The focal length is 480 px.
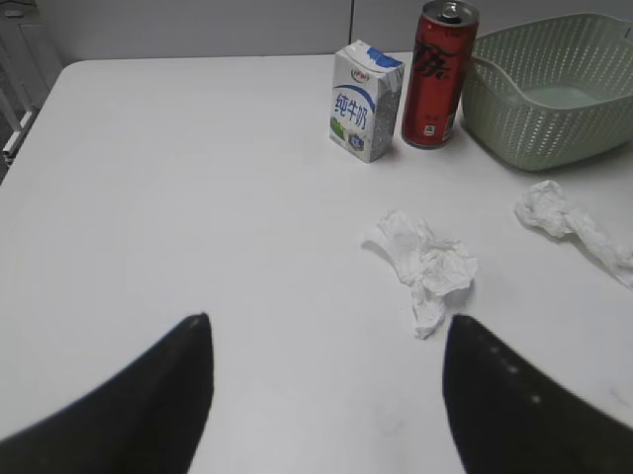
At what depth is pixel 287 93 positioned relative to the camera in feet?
2.074

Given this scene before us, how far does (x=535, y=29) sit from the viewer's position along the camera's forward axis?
557mm

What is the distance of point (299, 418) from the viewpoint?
0.349 meters

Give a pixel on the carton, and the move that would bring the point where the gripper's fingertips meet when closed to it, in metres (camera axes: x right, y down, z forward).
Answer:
[364, 101], offset (0.044, -0.157, 0.376)

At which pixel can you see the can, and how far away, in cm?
(437,74), 48.8 cm

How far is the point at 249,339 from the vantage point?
1.282 ft

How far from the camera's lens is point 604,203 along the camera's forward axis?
0.501 m

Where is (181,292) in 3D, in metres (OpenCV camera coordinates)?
(-0.119, 0.060, 0.420)

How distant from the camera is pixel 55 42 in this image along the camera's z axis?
0.660 m

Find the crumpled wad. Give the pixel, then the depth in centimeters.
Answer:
[426, 264], 41.9 centimeters

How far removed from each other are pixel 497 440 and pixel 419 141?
19.31 inches

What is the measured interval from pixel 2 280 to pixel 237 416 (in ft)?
0.808

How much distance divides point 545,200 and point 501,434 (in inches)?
16.82

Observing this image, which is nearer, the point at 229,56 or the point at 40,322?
the point at 40,322

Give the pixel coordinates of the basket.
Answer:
(533, 128)

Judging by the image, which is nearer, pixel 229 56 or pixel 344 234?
pixel 344 234

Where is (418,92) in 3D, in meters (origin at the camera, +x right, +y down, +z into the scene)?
(0.105, -0.139, 0.514)

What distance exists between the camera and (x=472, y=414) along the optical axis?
10.0 cm

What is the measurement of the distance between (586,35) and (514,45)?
0.290 feet

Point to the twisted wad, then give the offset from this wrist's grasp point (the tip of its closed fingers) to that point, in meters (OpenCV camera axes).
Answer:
(573,226), offset (0.231, -0.029, 0.330)

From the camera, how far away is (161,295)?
41.7 centimetres

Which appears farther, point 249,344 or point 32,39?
point 32,39
